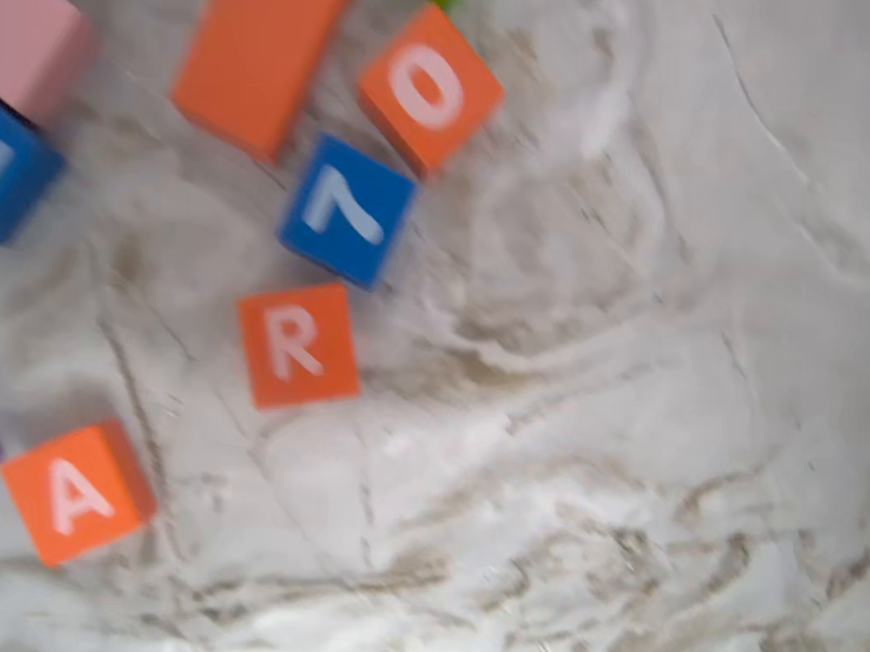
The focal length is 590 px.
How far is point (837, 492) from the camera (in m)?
0.191
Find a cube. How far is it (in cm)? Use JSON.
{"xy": [352, 198], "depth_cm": 15.7}
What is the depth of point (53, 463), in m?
0.157
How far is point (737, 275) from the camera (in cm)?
18.3
